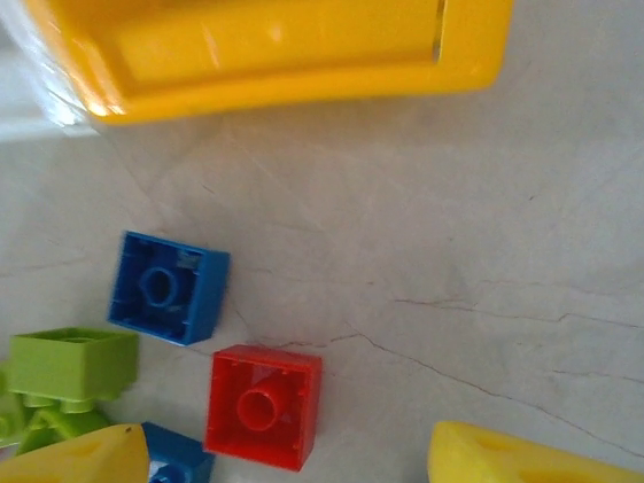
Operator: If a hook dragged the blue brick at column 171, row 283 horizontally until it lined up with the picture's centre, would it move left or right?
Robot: Right
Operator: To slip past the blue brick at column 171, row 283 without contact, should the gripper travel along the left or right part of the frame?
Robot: Right
